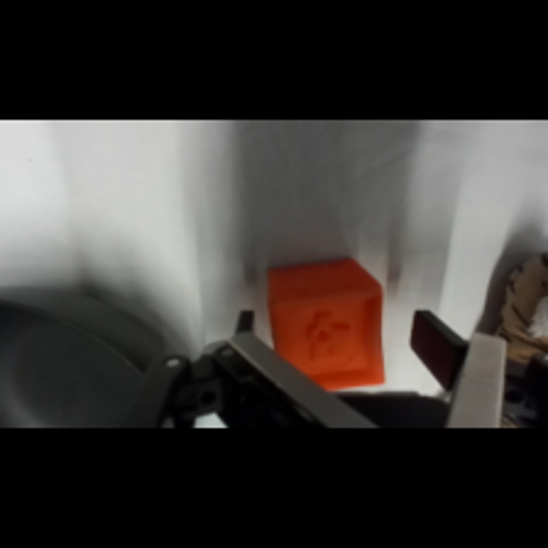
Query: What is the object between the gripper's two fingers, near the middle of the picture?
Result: It is an orange-red cube with a raised design on its face.
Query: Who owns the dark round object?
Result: Can't tell from the photo
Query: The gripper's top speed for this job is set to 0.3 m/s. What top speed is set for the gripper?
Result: The gripper's top speed is set to 0.3 m/s.
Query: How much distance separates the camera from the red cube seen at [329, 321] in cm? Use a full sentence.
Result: Measured from the camera, the red cube seen at [329, 321] is 14.6 centimetres away.
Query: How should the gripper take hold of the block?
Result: Gently, by two opposite sides
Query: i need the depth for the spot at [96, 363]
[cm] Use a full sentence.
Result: Relative to the camera, the spot at [96, 363] sits at a depth of 20.4 centimetres.
